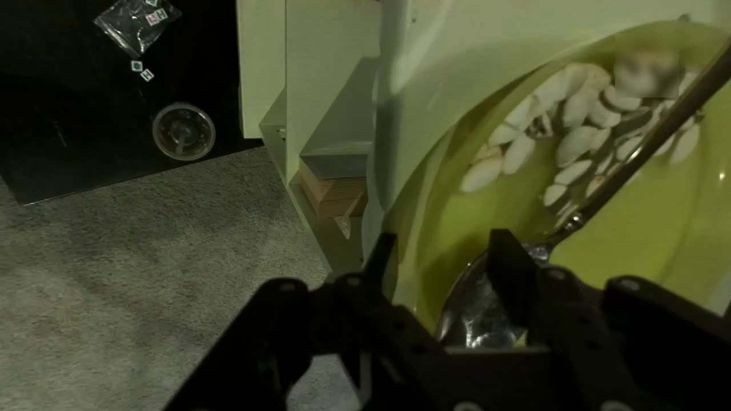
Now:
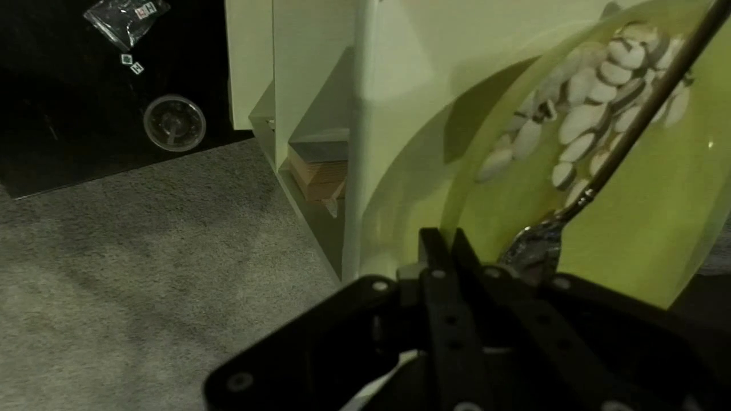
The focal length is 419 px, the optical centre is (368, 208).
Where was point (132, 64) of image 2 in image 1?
[142, 70]
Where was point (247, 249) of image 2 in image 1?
[255, 256]
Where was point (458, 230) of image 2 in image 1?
moved
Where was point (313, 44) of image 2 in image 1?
[327, 54]
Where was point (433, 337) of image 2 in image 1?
on the gripper
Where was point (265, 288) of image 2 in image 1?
hidden
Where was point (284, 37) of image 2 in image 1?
[297, 47]
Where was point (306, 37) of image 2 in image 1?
[320, 47]
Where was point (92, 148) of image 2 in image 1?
[100, 155]
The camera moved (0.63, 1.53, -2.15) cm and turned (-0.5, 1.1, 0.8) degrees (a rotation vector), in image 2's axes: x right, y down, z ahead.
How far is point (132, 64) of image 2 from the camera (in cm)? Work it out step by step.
In image 1: (142, 70)
Lens distortion: small
Corrected for the turn = (142, 70) rotated by (0.5, -1.1, -0.8) degrees = (129, 68)
Parallax in y = 68 - 64 = 4 px, too small to triangulate
Estimated depth ≈ 76.8 cm
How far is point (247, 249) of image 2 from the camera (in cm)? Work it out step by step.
In image 1: (255, 256)
Lens distortion: small
Corrected for the turn = (255, 256) rotated by (0.5, -1.1, -0.8) degrees = (247, 254)
Parallax in y = 254 - 249 = 5 px, too small to triangulate
Estimated depth ≈ 147.4 cm
